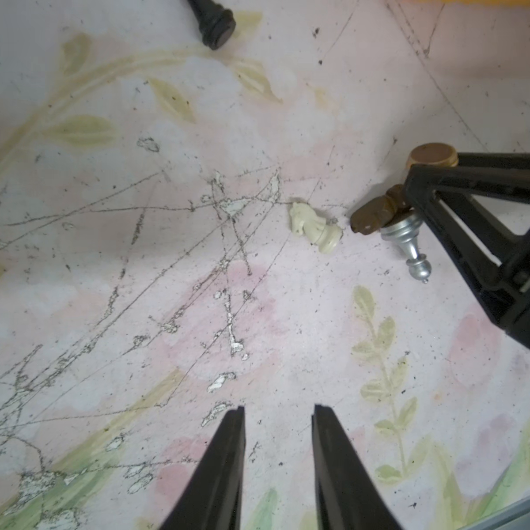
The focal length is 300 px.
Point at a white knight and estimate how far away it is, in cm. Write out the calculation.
Pixel: (313, 224)
Opposite edges: (288, 210), (337, 243)
Apparent size = √((337 - 288)² + (243 - 210)²) = 59 px
Real size ≈ 3.3 cm
Depth = focal length · real size / apparent size = 300 · 3.3 / 59 = 16.8 cm
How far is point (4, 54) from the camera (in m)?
0.127
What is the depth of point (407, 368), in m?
0.218
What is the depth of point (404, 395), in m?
0.221
